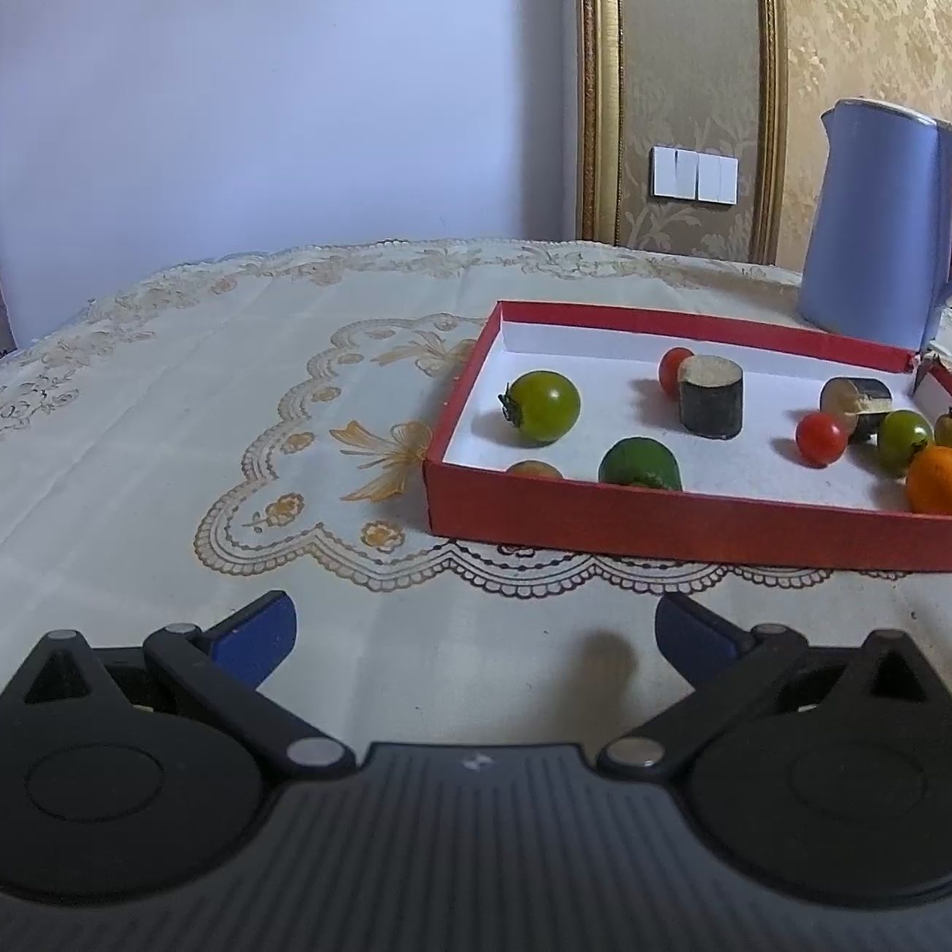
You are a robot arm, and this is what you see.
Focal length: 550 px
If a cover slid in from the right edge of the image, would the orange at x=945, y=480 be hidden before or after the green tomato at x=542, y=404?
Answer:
before
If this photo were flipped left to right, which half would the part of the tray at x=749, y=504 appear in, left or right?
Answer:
left
